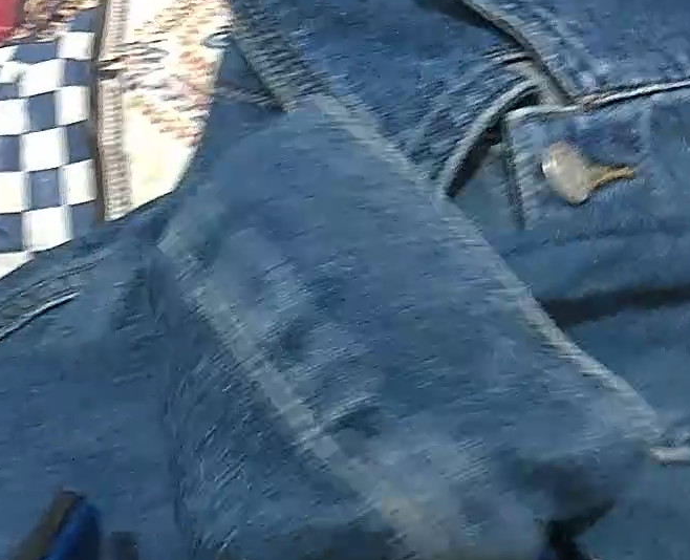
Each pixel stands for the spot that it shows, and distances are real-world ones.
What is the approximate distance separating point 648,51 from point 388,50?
79 mm

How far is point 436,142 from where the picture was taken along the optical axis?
15.2 centimetres

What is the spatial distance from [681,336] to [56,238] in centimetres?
19.8

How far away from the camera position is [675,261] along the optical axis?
14.8 cm

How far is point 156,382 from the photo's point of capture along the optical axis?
0.529 ft

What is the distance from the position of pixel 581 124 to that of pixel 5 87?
0.688 ft

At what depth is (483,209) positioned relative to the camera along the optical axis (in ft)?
0.510

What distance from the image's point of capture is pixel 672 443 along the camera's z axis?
12.7cm

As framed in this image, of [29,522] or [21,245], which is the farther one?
[21,245]

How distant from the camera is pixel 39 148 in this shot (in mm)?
215

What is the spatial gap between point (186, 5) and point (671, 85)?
0.588 ft

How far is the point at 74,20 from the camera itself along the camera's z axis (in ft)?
0.778

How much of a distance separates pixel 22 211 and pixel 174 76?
73 mm

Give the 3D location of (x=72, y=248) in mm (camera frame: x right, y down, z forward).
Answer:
(-90, -12, 201)

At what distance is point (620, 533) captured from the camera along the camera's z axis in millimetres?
117

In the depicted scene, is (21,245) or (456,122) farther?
(21,245)

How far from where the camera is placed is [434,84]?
6.20 inches

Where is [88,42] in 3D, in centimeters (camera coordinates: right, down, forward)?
(-10.0, -9.7, 23.0)

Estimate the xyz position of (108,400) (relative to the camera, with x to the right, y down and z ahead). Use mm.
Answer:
(-62, 31, 158)

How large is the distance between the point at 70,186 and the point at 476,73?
0.144 metres

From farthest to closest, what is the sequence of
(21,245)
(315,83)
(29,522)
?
(21,245) → (315,83) → (29,522)

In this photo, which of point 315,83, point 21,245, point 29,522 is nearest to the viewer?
point 29,522
